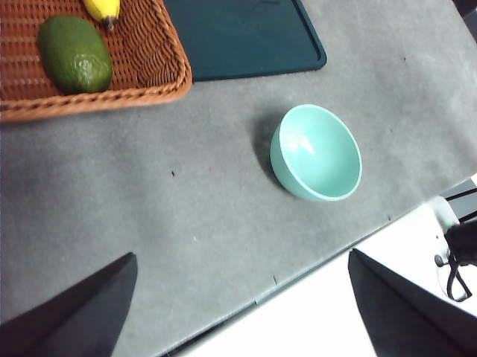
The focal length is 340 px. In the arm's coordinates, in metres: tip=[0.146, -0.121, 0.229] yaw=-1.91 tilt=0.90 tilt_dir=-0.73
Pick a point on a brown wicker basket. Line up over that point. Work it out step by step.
Brown wicker basket: at (153, 74)
Going straight down, the gripper lands at: (139, 311)
Gap right in the picture ≈ -0.024 m (measured parallel to the ground, though from here the point appears right of the landing spot)
Gap up in the picture ≈ 0.225 m
Picture right, in the arm's axes = (cos(yaw), sin(yaw)) = (cos(-1.91), sin(-1.91)) = (-0.333, -0.943)
Picture up, in the arm's axes = (-sin(yaw), cos(yaw)) = (0.943, -0.333)
Move = gap right × picture right + gap up × picture up = -0.024 × (-0.333, -0.943) + 0.225 × (0.943, -0.333) = (0.220, -0.052) m
New position = tip + move = (0.146, -0.121) + (0.220, -0.052) = (0.366, -0.173) m
Length of the move = √(0.220² + (-0.052)²) = 0.226 m
Lined up already (within 0.02 m)? 0.226 ≥ 0.02, so no
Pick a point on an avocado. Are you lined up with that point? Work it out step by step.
Avocado: at (77, 62)
Going straight down, the gripper lands at: (139, 311)
Gap right in the picture ≈ -0.088 m
Gap up in the picture ≈ 0.182 m
Picture right, in the arm's axes = (cos(yaw), sin(yaw)) = (cos(-1.91), sin(-1.91)) = (-0.333, -0.943)
Picture up, in the arm's axes = (-sin(yaw), cos(yaw)) = (0.943, -0.333)
Move = gap right × picture right + gap up × picture up = -0.088 × (-0.333, -0.943) + 0.182 × (0.943, -0.333) = (0.201, 0.022) m
New position = tip + move = (0.146, -0.121) + (0.201, 0.022) = (0.347, -0.099) m
Length of the move = √(0.201² + 0.022²) = 0.202 m
Lined up (within 0.02 m)? 0.202 ≥ 0.02, so no
